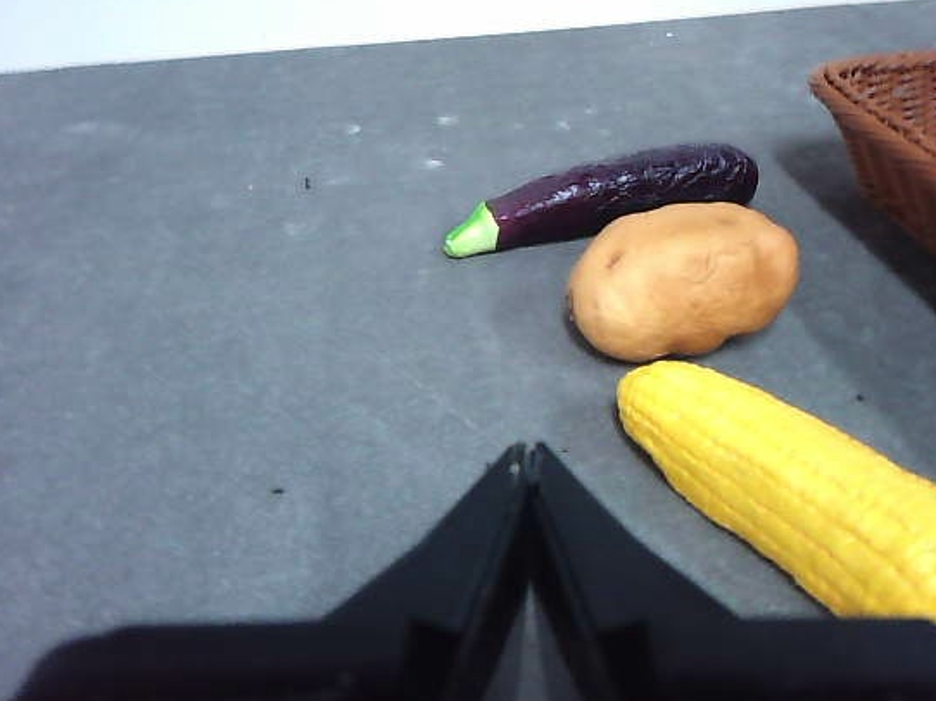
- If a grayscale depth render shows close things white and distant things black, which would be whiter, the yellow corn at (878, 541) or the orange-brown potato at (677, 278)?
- The yellow corn
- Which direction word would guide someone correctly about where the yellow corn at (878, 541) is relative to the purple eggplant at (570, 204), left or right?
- Right
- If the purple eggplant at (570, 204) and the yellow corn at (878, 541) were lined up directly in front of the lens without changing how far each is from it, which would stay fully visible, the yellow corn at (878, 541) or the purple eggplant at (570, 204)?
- The yellow corn
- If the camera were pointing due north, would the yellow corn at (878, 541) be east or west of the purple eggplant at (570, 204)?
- East
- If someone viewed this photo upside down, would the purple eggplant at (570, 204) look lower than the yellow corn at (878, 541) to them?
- Yes
